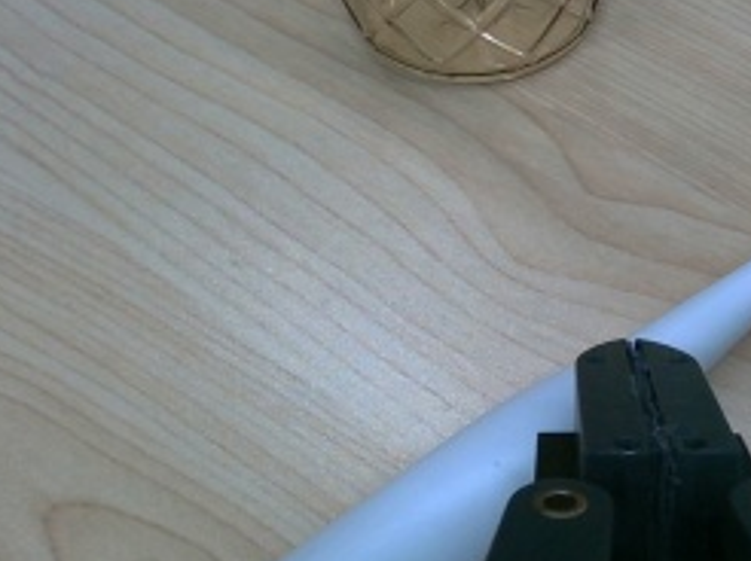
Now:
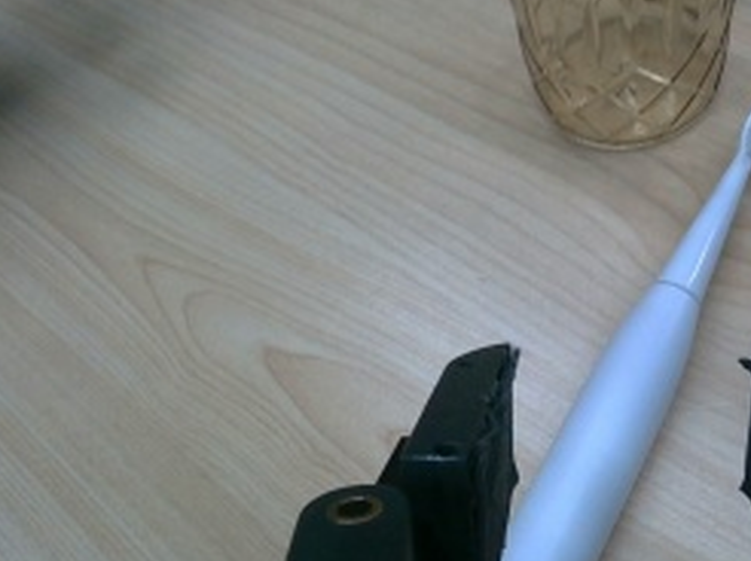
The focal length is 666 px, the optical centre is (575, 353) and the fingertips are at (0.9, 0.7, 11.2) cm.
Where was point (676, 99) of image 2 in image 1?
[536, 14]
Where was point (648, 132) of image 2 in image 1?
[500, 63]
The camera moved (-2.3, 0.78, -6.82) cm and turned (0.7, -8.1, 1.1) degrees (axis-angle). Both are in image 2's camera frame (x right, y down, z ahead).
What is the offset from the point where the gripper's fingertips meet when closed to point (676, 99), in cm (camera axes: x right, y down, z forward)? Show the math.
In image 1: (536, 14)
Lens distortion: small
Corrected for the turn = (536, 14) rotated by (-0.7, 8.1, -1.1) degrees = (624, 24)
Shift in y = 24 − 99 = -75 px
Pixels from centre = 24 − 353 = -329 px
Depth = (focal length × move down − pixels from centre × move ahead) / shift = (666 × 0.78 − (-329) × (-6.82)) / (-75) = (519.48 − 2243.78) / (-75) = -1724.3 / (-75) = 23.0 cm
Right of the camera = (x − centre x) × depth / focal length = (676 − 575) × 23.0 / 666 = 3.5 cm
Down from the camera = (y − centre y) × depth / focal length = (99 − 353) × 23.0 / 666 = -8.8 cm
Offset = (right, down, depth) − fingertips = (3.5, -8.8, 23.0) − (0.9, 0.7, 11.2) = (2.6, -9.5, 11.8) cm
Between the fingers? no
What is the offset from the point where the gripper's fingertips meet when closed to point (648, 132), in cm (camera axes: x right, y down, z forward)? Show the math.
In image 1: (500, 63)
Lens distortion: small
Corrected for the turn = (500, 63) rotated by (-0.7, 8.1, -1.1) degrees = (589, 75)
Shift in x = 589 − 648 = -59 px
Pixels from centre = 589 − 575 = 14 px
Depth = (focal length × move right − pixels from centre × move ahead) / shift = (666 × (-2.3) − 14 × (-6.82)) / (-59) = (-1531.8 − (-95.48)) / (-59) = -1436.32 / (-59) = 24.3 cm
Right of the camera = (x − centre x) × depth / focal length = (648 − 575) × 24.3 / 666 = 2.7 cm
Down from the camera = (y − centre y) × depth / focal length = (132 − 353) × 24.3 / 666 = -8.1 cm
Offset = (right, down, depth) − fingertips = (2.7, -8.1, 24.3) − (0.9, 0.7, 11.2) = (1.8, -8.8, 13.1) cm
Between the fingers? no
